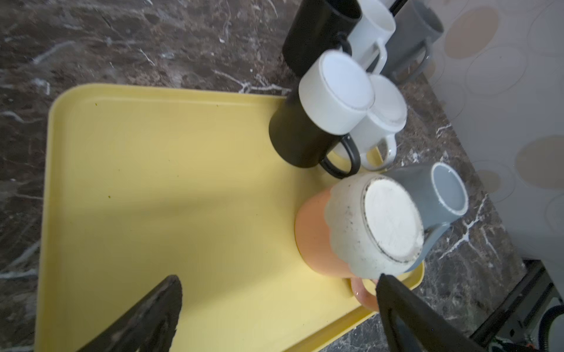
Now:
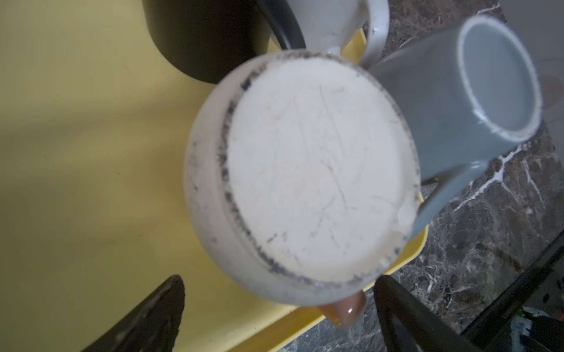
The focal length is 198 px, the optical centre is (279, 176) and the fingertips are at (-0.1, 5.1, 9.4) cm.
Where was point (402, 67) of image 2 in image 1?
[406, 176]
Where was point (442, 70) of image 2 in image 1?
[426, 182]
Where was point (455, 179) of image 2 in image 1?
[435, 231]
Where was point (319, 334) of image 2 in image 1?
[362, 334]
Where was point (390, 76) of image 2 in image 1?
[402, 179]
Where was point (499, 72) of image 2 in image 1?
[449, 184]
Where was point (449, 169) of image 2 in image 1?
[433, 225]
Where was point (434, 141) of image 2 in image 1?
[425, 211]
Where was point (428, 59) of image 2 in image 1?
[419, 176]
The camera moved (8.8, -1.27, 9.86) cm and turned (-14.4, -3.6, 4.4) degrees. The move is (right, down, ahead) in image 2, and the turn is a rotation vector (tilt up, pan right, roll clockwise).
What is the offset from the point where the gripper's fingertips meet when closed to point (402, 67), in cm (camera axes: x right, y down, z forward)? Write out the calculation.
Same point in image 1: (406, 176)
Lens distortion: small, but non-square pixels can throw off triangulation
Depth ≈ 9.3 cm
Right of the camera ≈ 5.8 cm
Down from the camera ≈ -4.8 cm
Offset = (right, down, depth) − fingertips = (5.8, -4.8, 9.3) − (-0.1, 5.1, 9.4) = (5.9, -9.9, -0.1) cm
Would the fingertips close on that exact spot? no
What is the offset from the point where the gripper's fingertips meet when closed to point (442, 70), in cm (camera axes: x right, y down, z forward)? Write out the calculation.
Same point in image 1: (426, 182)
Lens distortion: small, but non-square pixels can throw off triangulation
Depth ≈ 7.7 cm
Right of the camera ≈ 6.3 cm
Down from the camera ≈ -3.9 cm
Offset = (right, down, depth) − fingertips = (6.3, -3.9, 7.7) − (-0.1, 5.1, 9.4) = (6.4, -9.0, -1.7) cm
Would the fingertips close on that exact spot? no
